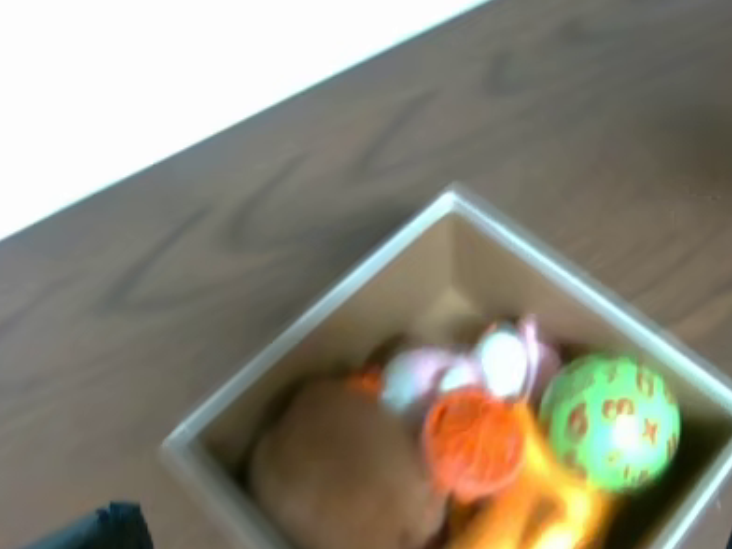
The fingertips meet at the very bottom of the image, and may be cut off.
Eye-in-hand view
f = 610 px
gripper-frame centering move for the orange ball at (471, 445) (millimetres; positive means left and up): [-22, -109]
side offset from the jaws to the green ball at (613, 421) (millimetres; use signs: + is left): -84
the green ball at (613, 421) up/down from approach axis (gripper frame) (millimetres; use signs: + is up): -86
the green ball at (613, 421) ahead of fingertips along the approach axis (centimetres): 15
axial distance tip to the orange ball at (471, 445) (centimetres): 16
